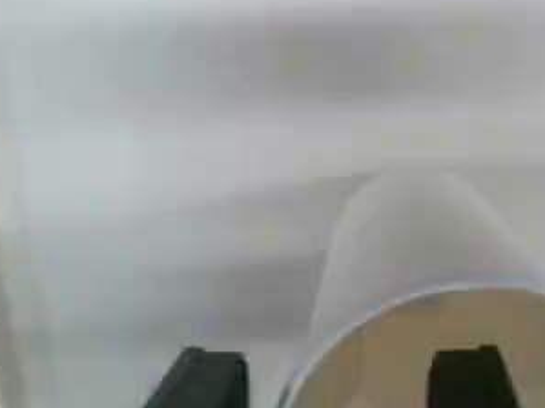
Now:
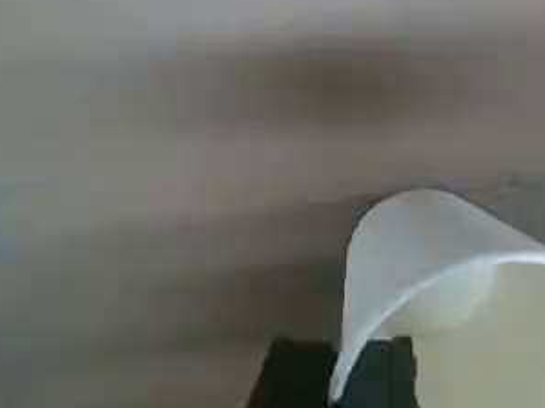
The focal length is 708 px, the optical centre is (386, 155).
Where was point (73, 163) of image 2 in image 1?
out of view
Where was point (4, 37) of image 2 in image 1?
out of view
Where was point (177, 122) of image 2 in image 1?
out of view
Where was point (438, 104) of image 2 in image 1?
out of view
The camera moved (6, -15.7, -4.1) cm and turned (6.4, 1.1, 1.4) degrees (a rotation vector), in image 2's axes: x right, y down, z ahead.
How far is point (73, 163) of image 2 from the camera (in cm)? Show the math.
Match in image 1: out of view, so can't triangulate
Depth ≈ 23.4 cm
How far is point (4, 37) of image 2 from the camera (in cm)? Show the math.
Match in image 1: out of view, so can't triangulate
Depth ≈ 22.5 cm
